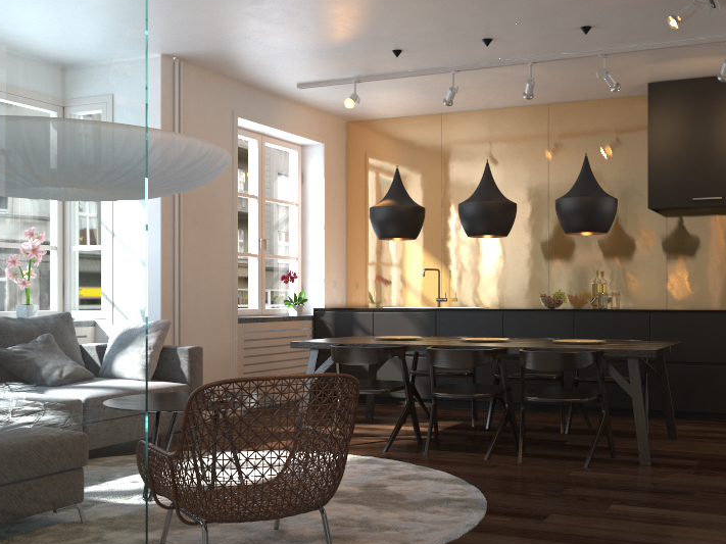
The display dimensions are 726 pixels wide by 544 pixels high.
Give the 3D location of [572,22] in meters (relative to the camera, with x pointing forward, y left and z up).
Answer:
(5.90, -1.37, 1.63)

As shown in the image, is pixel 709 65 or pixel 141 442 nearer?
pixel 141 442

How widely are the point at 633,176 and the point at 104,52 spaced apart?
633 cm

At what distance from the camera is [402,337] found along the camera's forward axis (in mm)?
6718

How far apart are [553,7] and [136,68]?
151 inches

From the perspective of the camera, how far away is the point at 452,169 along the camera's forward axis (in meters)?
8.78

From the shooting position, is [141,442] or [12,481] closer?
[141,442]

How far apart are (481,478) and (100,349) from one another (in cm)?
292

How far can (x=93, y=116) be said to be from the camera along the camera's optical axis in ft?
8.08

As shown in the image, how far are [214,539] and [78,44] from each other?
2053 mm

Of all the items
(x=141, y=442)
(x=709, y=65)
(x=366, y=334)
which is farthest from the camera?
(x=366, y=334)

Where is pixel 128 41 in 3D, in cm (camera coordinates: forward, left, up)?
(241, 61, 60)

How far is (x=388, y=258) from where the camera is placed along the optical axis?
9073 millimetres

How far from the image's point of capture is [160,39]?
21.1 feet

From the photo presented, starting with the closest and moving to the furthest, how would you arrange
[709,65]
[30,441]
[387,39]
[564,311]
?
1. [30,441]
2. [387,39]
3. [709,65]
4. [564,311]

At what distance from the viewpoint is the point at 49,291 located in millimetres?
2523

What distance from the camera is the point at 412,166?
8981 mm

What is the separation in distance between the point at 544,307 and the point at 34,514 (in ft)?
20.8

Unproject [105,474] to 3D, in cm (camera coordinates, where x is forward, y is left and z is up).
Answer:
(242, 68, -53)

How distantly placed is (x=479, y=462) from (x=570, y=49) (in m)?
3.12

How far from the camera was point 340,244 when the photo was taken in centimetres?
920

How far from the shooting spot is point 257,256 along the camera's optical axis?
8303mm
